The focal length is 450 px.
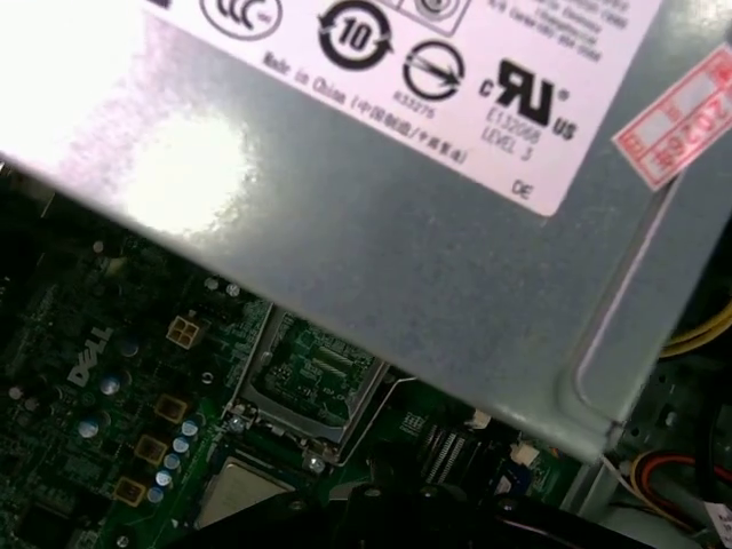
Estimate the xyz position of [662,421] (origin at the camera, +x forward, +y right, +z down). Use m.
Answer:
(0.192, 0.127, 0.061)

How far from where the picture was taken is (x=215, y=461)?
180 mm

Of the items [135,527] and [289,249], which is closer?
[289,249]

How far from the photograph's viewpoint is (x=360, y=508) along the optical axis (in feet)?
0.32

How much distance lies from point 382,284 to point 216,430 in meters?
0.16

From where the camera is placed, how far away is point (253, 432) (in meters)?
0.18

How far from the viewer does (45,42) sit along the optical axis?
42mm

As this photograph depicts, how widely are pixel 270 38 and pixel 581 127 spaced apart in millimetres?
31

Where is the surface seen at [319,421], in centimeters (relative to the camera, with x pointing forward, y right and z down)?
(18.2, -1.9, 5.7)

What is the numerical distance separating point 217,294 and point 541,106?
0.16 metres

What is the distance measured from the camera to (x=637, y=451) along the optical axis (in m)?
0.19

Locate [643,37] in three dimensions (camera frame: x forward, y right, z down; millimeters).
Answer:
(43, 27, -24)

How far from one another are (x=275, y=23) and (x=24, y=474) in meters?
0.21

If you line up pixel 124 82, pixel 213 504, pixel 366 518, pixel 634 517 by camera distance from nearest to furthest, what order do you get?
pixel 124 82
pixel 366 518
pixel 213 504
pixel 634 517

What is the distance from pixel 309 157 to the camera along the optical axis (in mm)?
43

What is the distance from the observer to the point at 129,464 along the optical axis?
180 millimetres

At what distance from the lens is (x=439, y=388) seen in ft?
0.14

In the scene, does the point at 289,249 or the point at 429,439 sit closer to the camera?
the point at 289,249

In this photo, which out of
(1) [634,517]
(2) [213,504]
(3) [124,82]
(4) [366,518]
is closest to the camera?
(3) [124,82]

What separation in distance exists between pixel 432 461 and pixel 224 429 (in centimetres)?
8.5

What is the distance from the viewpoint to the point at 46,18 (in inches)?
1.65

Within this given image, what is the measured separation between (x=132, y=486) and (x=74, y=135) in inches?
6.83

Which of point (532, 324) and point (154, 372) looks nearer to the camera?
point (532, 324)
